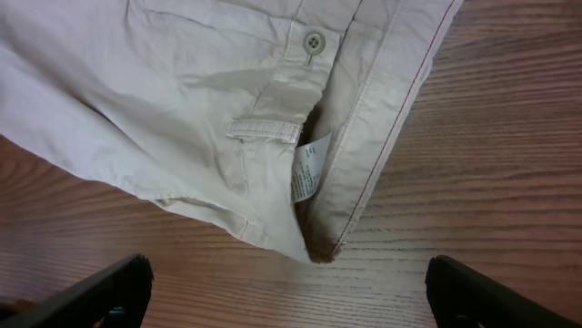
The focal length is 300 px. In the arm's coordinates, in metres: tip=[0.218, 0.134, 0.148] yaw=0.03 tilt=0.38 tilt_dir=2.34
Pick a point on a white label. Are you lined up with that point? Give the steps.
White label: at (310, 153)
Spot straight below the gripper: (338, 177)
Error right in the picture ≈ -0.015 m
Error up in the picture ≈ 0.024 m
Picture right, in the arm's axes = (cos(yaw), sin(yaw)) = (cos(0.03), sin(0.03)) = (1.000, 0.030)
Picture up, in the arm's axes = (-sin(yaw), cos(yaw)) = (-0.030, 1.000)
Move = error right × picture right + error up × picture up = -0.015 × (1.000, 0.030) + 0.024 × (-0.030, 1.000) = (-0.016, 0.024) m
Target = tip + move = (0.218, 0.134) + (-0.016, 0.024) = (0.202, 0.158) m
Length of the move = √((-0.016)² + 0.024²) = 0.029 m
Lined up (within 0.02 m)? 0.029 ≥ 0.02, so no
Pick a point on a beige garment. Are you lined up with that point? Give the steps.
Beige garment: at (162, 91)
Spot straight below the gripper: (338, 177)
Error right in the picture ≈ -0.171 m
Error up in the picture ≈ 0.074 m
Picture right, in the arm's axes = (cos(yaw), sin(yaw)) = (cos(0.03), sin(0.03)) = (1.000, 0.030)
Picture up, in the arm's axes = (-sin(yaw), cos(yaw)) = (-0.030, 1.000)
Move = error right × picture right + error up × picture up = -0.171 × (1.000, 0.030) + 0.074 × (-0.030, 1.000) = (-0.173, 0.069) m
Target = tip + move = (0.218, 0.134) + (-0.173, 0.069) = (0.045, 0.203) m
Length of the move = √((-0.173)² + 0.069²) = 0.186 m
Lined up (within 0.02 m)? 0.186 ≥ 0.02, so no
